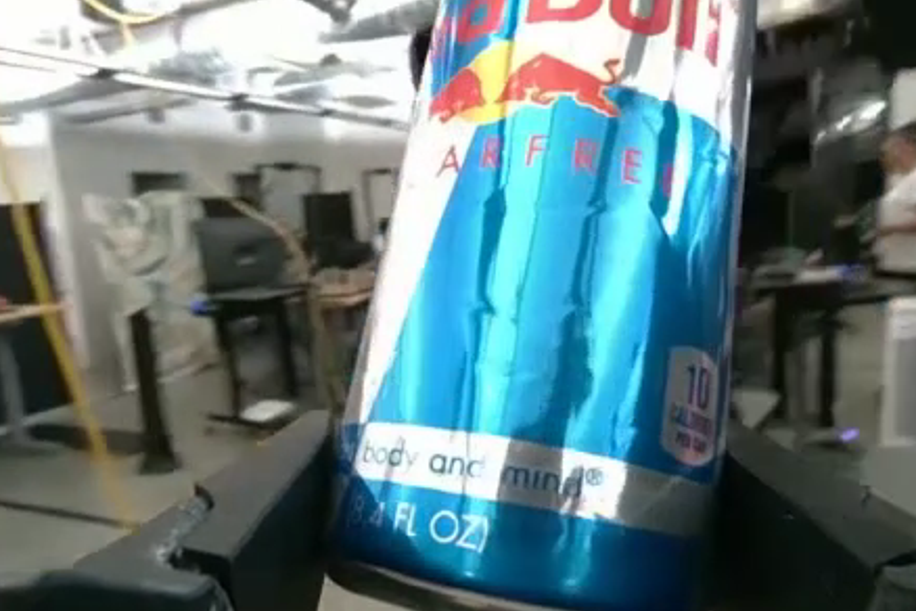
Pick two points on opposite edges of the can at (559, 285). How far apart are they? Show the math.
Real span ≈ 4.9 cm
Edge pixels: (381, 266), (732, 305)
Apparent span = √((732 − 381)² + (305 − 266)²) = 353 px
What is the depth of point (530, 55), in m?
0.095
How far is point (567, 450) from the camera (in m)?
0.081
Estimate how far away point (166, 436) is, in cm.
410.3
